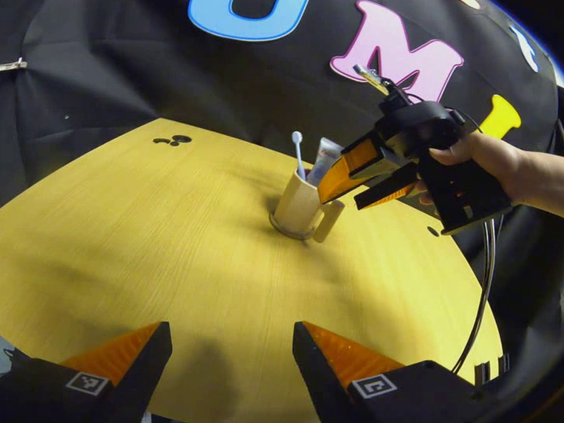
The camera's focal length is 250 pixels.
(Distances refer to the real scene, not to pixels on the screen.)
Q1. Report the point-to-point distance between the spot at (131, 213) and the spot at (256, 235). Answer in a sentence.
A1. Between the spot at (131, 213) and the spot at (256, 235), the distance is 19.9 cm.

Q2. Quick one: depth of the spot at (252, 79)? Answer in a sentence.
A2. The z-distance from the camera to the spot at (252, 79) is 57.1 cm.

Q3. Check whether the spot at (256, 235) lies at a greater depth than the spot at (247, 100). Write 1 for yes and 0 for no.
A3. 0

Q4. So is the spot at (139, 85) further from the camera than 120 cm, would you say? Write 1 for yes and 0 for no.
A4. 0

Q5. Tell me if the spot at (246, 355) is nearer to the camera than 50 cm. Write 1 for yes and 0 for no.
A5. 1

Q6. Estimate the camera's range to the spot at (131, 213). Answer in a sentence.
A6. The depth of the spot at (131, 213) is 31.4 cm.

Q7. From where this photo was taken, how far away is the spot at (311, 129)? Answer in a sentence.
A7. By my estimate, the spot at (311, 129) is 68.0 cm from the camera.

